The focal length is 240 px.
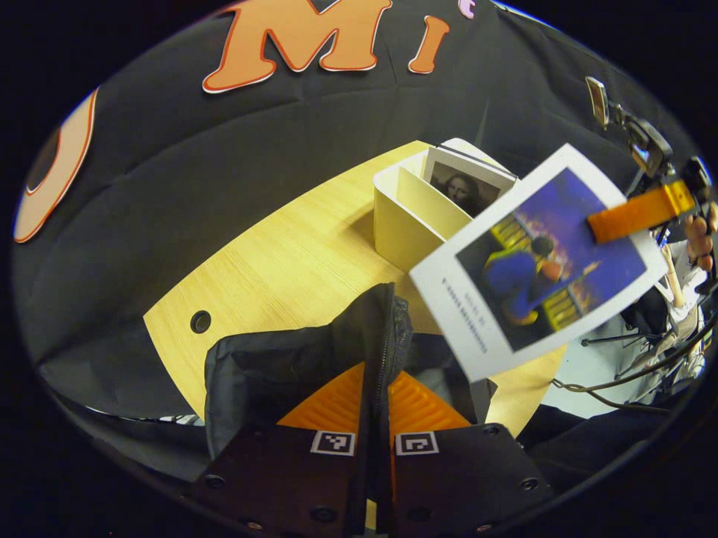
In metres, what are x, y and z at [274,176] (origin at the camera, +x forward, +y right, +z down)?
(0.483, -0.194, -0.238)

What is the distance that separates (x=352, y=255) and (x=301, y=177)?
0.887 feet

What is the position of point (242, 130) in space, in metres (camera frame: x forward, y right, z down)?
(0.324, -0.211, -0.283)

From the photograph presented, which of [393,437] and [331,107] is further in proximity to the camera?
[331,107]

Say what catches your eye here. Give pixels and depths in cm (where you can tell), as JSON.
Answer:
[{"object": "cream bookshelf", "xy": [406, 217], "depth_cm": 36.1}, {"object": "blue-covered book", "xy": [541, 261]}, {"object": "desk", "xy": [280, 261], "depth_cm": 50.2}, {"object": "schoolbag", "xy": [295, 366], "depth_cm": 32.1}]

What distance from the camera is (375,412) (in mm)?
87

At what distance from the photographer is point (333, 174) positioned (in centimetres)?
64.1

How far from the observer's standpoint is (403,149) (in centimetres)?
75.5

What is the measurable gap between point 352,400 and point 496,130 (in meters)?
1.269

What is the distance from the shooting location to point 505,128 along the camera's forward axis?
763 millimetres

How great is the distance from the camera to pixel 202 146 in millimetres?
290

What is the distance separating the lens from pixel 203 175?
34.1cm

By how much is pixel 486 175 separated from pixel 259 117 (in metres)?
0.413

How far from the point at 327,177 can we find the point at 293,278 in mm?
357

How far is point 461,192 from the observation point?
38.5 centimetres

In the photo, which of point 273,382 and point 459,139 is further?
point 459,139

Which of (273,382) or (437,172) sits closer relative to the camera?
(273,382)

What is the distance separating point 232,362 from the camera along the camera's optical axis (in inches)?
12.10
